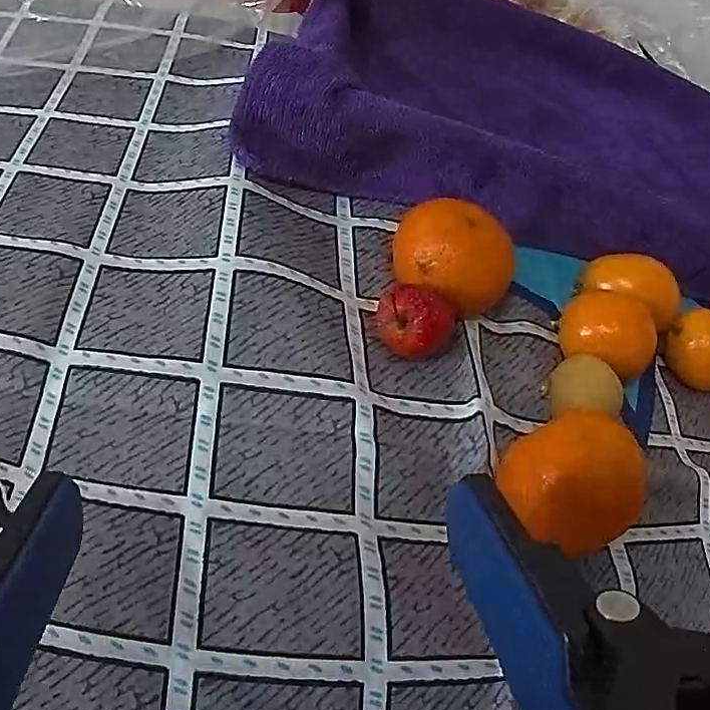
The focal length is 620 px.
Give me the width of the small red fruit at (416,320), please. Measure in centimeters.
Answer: About 2.6 centimeters
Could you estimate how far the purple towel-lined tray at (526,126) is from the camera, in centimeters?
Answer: About 29.2 centimeters
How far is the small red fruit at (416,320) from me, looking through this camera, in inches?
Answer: About 6.9 inches
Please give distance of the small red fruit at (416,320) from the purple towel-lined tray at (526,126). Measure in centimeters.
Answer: About 18.1 centimeters
